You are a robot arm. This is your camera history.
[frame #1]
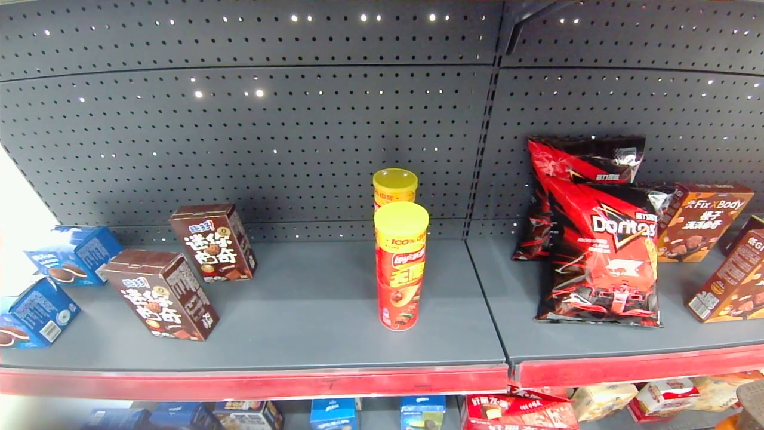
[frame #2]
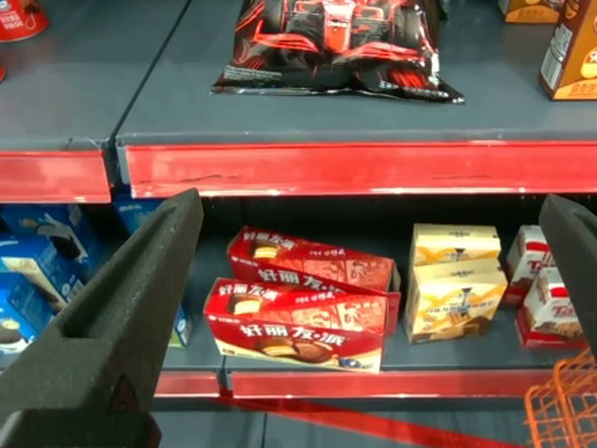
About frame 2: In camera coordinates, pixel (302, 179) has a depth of 36.7 cm.
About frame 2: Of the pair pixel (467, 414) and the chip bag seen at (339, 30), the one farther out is pixel (467, 414).
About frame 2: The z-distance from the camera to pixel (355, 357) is 64.6 cm.
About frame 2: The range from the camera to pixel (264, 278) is 66.5 cm.
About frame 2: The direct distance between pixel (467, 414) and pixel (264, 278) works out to 40.8 cm.
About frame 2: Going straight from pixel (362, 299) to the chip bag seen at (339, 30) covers 38.1 cm.
